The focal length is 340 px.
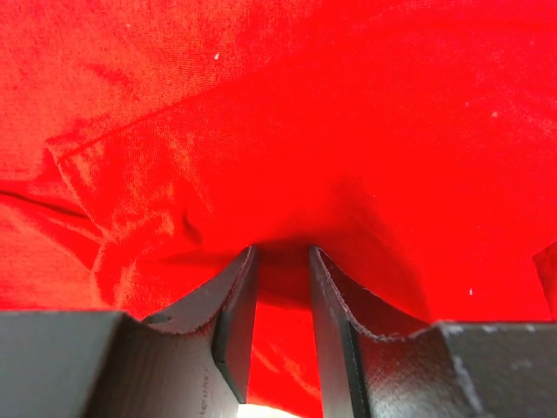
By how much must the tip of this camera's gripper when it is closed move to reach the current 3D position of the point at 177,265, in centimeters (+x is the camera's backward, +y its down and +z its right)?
(-0.6, 0.5, -4.8)

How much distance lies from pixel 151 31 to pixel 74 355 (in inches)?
4.92

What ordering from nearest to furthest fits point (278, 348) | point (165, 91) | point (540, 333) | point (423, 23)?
point (540, 333), point (423, 23), point (165, 91), point (278, 348)

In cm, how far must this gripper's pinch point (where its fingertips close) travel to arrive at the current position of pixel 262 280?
1.7

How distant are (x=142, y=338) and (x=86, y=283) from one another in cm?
17.1

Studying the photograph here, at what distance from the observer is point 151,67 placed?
128 mm

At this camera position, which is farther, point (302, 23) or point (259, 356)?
point (259, 356)

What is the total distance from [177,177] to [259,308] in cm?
7.1

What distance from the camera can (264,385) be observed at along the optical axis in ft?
0.604

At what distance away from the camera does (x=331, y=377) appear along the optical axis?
0.085 metres

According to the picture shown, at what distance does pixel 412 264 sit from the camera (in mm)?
137

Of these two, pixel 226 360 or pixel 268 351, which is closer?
pixel 226 360

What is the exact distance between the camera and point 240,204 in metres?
0.137

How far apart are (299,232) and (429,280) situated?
0.056 m

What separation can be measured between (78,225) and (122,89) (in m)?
0.074

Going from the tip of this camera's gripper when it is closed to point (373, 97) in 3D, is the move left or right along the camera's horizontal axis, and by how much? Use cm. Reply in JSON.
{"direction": "right", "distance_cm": 3.2}

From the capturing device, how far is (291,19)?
0.112 meters

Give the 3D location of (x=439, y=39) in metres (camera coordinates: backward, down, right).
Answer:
(-0.108, -0.056, 0.049)

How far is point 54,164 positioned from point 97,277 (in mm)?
55

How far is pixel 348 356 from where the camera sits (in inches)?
2.51

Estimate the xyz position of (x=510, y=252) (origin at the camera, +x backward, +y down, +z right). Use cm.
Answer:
(-12.8, 1.4, 8.5)

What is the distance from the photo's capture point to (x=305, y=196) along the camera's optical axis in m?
0.132

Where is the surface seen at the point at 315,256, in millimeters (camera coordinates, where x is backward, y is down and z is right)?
(-133, 16, 12)

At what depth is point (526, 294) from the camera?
13.2 cm

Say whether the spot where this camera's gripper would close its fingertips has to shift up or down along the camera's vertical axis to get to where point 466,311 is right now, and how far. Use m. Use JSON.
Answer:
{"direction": "down", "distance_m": 0.022}

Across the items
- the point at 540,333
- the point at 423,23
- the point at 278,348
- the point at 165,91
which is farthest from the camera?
the point at 278,348
